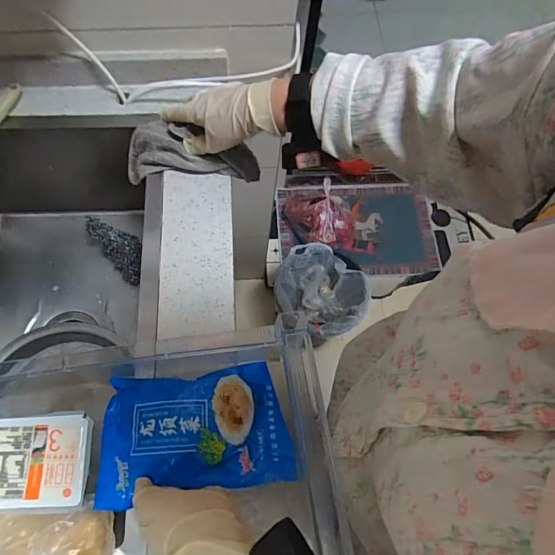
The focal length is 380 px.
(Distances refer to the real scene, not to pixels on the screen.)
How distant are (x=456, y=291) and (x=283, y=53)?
0.557m

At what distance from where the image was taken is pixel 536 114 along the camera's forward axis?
0.810 ft

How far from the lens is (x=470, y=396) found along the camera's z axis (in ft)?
0.676

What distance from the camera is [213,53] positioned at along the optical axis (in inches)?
24.06

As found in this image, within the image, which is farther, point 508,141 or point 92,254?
point 92,254

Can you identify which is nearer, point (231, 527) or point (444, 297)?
point (444, 297)

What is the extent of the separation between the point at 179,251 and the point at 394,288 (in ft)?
3.786

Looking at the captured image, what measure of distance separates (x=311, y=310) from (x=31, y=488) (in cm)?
102.2

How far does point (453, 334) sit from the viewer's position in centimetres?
22.1

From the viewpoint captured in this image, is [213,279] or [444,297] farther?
[213,279]

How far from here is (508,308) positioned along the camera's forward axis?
19.0 cm

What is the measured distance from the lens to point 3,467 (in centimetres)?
34.9

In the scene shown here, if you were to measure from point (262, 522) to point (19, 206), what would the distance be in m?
0.728

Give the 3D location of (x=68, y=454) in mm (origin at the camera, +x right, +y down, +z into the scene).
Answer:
(-209, 178, 358)

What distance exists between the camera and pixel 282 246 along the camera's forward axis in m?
1.592

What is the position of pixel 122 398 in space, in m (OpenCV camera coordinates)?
(-0.170, 0.133, 0.401)

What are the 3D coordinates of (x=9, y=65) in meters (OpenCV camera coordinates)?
(-0.422, -0.330, 0.595)

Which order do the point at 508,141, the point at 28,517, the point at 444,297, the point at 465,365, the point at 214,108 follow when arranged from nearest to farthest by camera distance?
the point at 465,365
the point at 444,297
the point at 508,141
the point at 28,517
the point at 214,108

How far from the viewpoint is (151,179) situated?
56.1 centimetres

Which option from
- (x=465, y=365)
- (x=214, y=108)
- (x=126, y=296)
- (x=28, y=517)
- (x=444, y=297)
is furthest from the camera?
(x=126, y=296)

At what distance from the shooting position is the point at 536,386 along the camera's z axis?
0.183m

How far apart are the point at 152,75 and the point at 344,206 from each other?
0.961m

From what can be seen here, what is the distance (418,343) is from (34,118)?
0.654m
